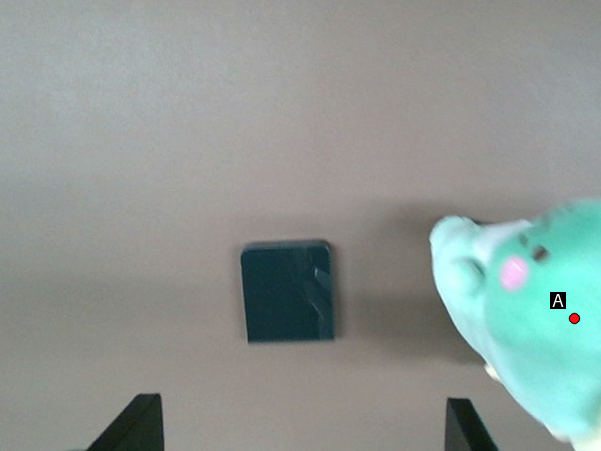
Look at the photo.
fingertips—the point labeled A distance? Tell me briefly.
The straight-line distance between the gripper tips and the point labeled A is 13.4 cm.
